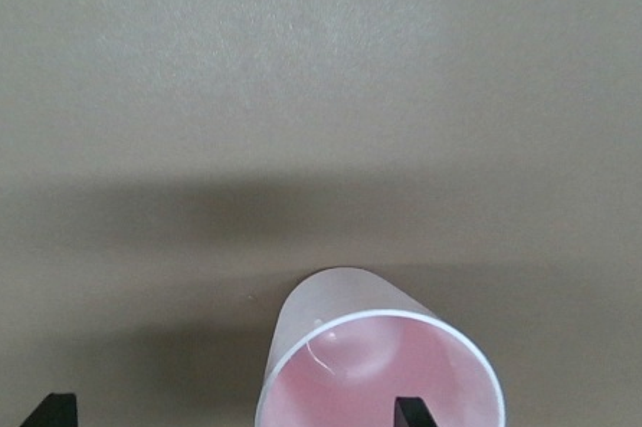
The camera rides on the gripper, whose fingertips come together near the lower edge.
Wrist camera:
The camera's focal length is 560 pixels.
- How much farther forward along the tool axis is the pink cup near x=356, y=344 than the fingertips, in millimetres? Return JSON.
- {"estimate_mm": 82}
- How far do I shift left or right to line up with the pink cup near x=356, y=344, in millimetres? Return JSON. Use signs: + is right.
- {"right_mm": 47}
